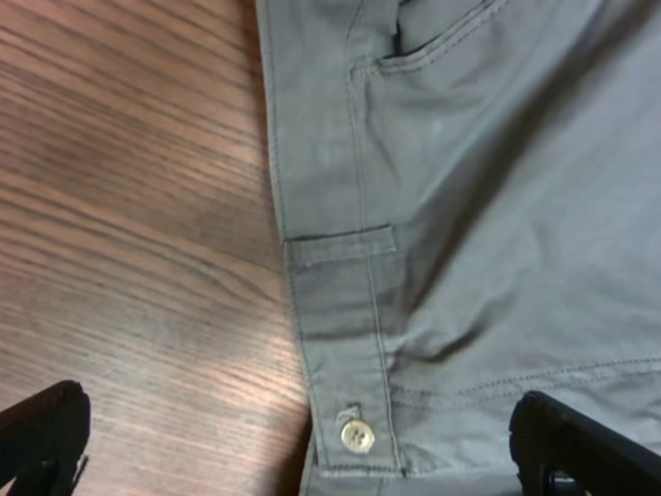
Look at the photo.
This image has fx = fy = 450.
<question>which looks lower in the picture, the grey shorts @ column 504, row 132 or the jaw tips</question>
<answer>The jaw tips.</answer>
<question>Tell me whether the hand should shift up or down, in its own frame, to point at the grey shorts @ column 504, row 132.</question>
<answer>Up.</answer>
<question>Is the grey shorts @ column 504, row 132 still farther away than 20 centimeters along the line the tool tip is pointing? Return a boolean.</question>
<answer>False</answer>
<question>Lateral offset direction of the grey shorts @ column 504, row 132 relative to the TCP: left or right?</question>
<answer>Right.</answer>
